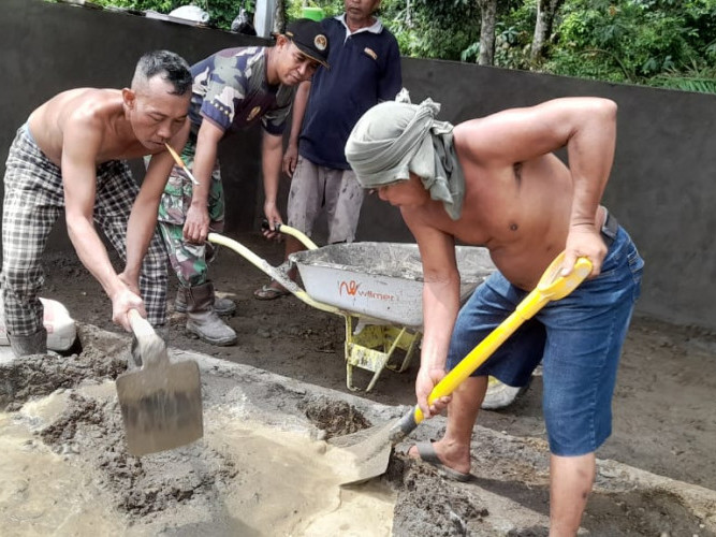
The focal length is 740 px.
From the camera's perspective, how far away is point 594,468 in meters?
2.24

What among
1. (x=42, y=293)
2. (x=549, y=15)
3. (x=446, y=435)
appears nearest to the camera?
(x=446, y=435)

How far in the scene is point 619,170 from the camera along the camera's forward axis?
209 inches

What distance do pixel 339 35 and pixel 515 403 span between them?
8.64 feet

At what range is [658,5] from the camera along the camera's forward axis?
1077 cm

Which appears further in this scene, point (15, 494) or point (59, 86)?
point (59, 86)

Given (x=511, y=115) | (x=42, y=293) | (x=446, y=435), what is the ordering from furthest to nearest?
(x=42, y=293)
(x=446, y=435)
(x=511, y=115)

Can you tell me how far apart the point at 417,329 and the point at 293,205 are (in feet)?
5.56

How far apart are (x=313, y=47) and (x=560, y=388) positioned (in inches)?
93.6

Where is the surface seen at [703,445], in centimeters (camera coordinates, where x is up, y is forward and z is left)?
(-88, 370, -173)

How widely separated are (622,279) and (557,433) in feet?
1.65

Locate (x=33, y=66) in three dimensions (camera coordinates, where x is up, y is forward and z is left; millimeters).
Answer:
(1367, 4991, 2190)

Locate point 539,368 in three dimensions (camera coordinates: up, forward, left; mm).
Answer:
(-602, 4434, -1088)

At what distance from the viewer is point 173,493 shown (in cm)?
242

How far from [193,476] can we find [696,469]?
2334 mm

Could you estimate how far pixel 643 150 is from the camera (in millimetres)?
5228

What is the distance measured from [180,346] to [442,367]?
240 centimetres

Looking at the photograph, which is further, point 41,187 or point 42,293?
point 42,293

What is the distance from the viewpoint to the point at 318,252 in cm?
387

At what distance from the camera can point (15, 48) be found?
487cm

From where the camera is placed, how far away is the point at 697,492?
2.71 m

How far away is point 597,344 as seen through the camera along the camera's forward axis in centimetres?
222

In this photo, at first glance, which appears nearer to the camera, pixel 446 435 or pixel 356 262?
pixel 446 435
